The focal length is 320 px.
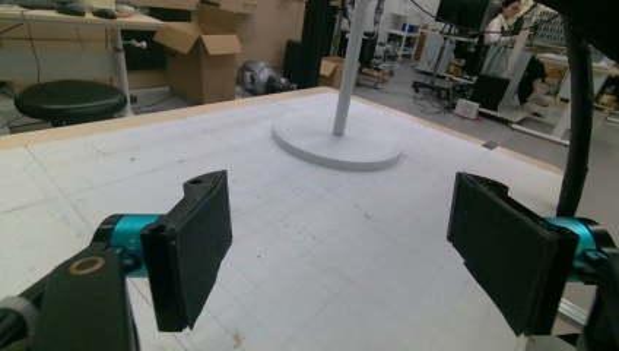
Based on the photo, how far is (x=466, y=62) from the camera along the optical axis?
3572 millimetres

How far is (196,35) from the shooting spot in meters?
2.035

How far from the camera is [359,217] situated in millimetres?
343

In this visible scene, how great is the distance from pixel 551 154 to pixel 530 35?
4.878 feet

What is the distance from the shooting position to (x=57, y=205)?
291 mm

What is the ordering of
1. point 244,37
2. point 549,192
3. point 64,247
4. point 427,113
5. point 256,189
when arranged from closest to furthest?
1. point 64,247
2. point 256,189
3. point 549,192
4. point 244,37
5. point 427,113

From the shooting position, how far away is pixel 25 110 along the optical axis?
0.991 meters

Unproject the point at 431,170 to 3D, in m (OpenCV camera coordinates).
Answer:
(0.182, -0.008, 0.472)

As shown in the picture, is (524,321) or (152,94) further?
(152,94)

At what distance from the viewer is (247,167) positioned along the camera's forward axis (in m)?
0.402

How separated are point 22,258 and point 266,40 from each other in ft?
10.068

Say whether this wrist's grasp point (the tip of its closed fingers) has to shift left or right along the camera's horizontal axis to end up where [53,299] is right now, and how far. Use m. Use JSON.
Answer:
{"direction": "left", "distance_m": 0.052}

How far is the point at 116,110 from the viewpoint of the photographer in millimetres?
1107

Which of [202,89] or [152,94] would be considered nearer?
[202,89]

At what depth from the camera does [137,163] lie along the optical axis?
1.230 ft

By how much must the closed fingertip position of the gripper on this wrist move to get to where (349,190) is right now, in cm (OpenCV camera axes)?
(3.9, 1.1, 27.4)

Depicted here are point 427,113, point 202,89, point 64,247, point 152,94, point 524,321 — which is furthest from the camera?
point 427,113

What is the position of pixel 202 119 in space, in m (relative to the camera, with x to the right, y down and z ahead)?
(-0.176, -0.092, 0.518)

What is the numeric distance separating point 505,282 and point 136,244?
0.292 feet

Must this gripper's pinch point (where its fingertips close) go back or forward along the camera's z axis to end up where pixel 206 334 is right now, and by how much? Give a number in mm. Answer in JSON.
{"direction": "forward", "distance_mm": 92}

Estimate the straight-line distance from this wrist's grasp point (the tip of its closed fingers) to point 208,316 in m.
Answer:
0.157

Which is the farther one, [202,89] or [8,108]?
[202,89]

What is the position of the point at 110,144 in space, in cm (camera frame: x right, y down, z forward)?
(-25.7, -4.0, 40.5)

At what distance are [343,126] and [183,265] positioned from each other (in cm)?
45.5

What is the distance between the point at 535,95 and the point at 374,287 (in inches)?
164.33

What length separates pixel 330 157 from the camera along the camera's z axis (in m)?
0.433

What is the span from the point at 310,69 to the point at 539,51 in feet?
10.255
